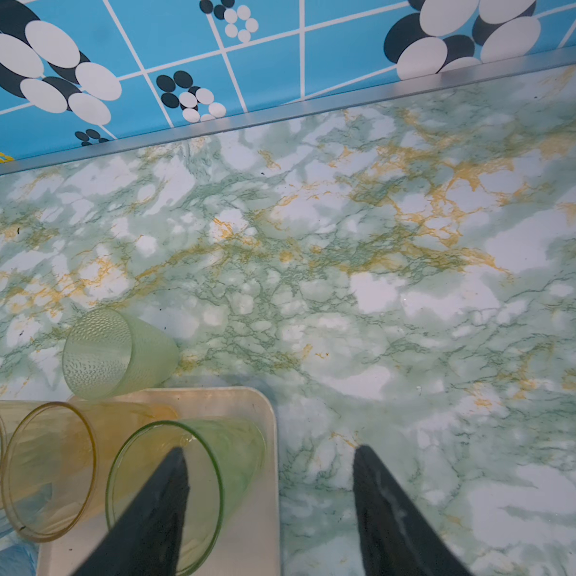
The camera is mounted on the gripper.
(1) how far is the tray at (247, 548) away from the gripper tips
In centimeters, please. No need to be exact.
Solution: The distance separating the tray at (247, 548) from the fingertips is 28 cm.
